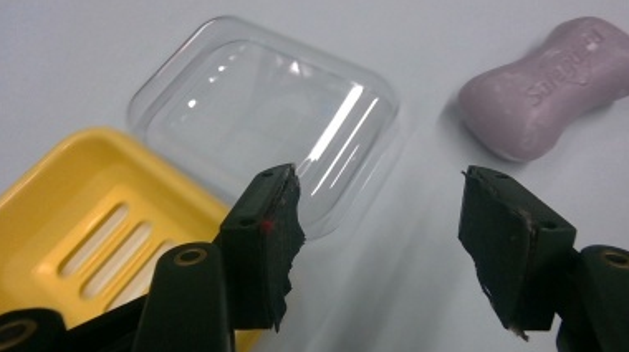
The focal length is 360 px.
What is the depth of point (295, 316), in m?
0.159
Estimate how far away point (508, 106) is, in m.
0.159
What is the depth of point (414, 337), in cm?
15.1
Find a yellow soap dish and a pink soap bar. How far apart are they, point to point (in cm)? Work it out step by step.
Yellow soap dish: pixel (88, 223), depth ≈ 17.3 cm
Pink soap bar: pixel (553, 85), depth ≈ 16.0 cm
Offset across the image ≈ 22.8 cm
Depth offset = 17.3 − 16.0 = 1.3 cm
Straight-line distance = √(offset across the image² + depth offset²) = √(22.8² + 1.3²) = 22.8 cm
